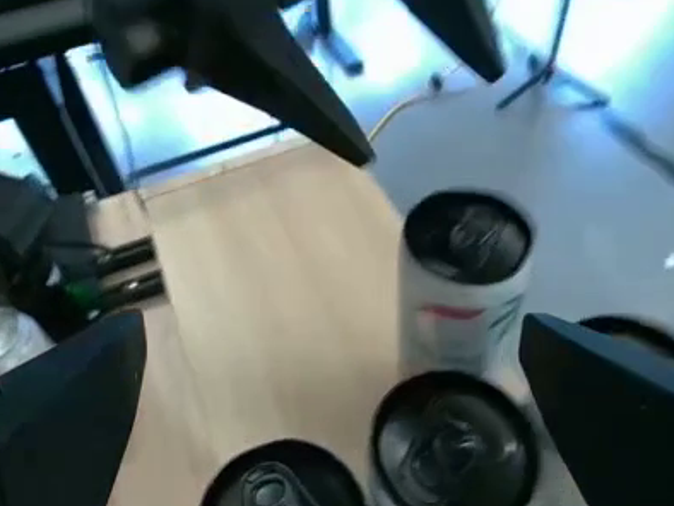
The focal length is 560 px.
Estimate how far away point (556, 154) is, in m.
1.910
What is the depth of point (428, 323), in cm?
24.3
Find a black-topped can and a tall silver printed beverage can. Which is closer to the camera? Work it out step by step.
Black-topped can: at (452, 445), depth: about 17.8 cm
Tall silver printed beverage can: at (467, 236), depth: about 23.3 cm
Comparison: 17.8 < 23.3
Answer: black-topped can
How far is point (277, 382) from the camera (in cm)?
36.9
